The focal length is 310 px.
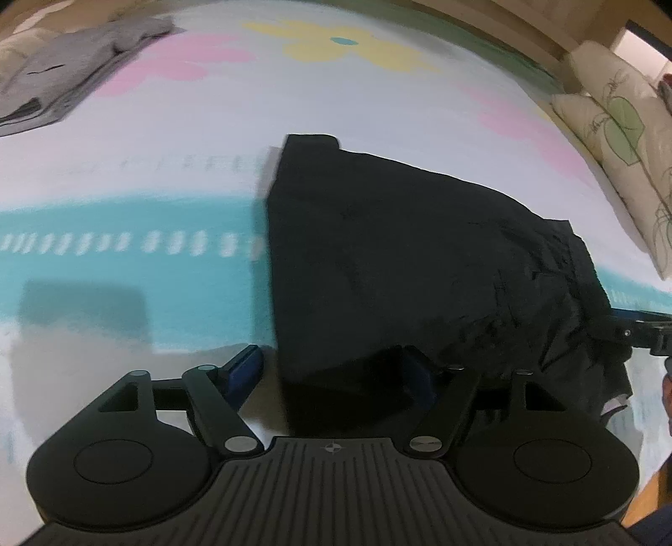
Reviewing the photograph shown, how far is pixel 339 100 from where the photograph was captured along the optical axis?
30.9 cm

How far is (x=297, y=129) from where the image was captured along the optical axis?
0.864 ft

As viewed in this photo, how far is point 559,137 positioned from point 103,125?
0.78 metres

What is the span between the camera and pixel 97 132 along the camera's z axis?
21.1cm

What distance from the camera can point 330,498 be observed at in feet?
0.15

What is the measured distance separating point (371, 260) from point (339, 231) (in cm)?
2.4

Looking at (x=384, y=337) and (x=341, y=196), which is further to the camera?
(x=341, y=196)

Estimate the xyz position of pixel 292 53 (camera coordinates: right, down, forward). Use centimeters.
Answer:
(-6.2, -32.9, 35.8)

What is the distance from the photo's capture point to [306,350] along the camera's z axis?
0.459 ft

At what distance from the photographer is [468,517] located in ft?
0.13

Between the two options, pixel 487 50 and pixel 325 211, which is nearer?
pixel 325 211

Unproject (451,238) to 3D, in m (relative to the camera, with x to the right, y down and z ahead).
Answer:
(0.076, -0.029, 0.196)

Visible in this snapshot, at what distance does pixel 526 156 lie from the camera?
36.9 cm

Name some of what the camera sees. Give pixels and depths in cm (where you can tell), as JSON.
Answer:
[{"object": "black pants", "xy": [399, 261], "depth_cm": 17.6}, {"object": "folded grey garment", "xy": [63, 80]}, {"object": "flowered bed cover", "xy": [293, 105], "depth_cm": 28.4}]

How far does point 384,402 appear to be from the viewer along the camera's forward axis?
0.455 feet

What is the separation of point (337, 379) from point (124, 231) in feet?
0.54

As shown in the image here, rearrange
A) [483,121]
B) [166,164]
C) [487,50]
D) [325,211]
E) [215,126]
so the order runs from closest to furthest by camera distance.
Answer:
[325,211] < [166,164] < [215,126] < [483,121] < [487,50]

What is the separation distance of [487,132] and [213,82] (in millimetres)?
363
